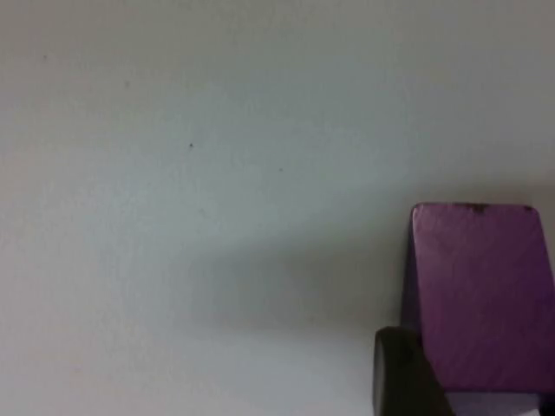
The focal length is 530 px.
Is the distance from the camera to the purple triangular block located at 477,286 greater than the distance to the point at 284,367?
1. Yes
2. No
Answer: 2.
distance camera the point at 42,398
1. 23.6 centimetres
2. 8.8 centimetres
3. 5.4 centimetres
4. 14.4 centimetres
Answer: 4.
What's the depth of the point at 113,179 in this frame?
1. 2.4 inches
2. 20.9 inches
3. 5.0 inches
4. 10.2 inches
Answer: 3.
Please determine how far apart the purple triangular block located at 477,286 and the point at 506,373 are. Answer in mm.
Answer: 19 millimetres
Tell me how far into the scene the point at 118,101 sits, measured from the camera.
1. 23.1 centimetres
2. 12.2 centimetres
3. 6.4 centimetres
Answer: 2.
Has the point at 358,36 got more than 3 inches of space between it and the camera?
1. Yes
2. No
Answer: 1.
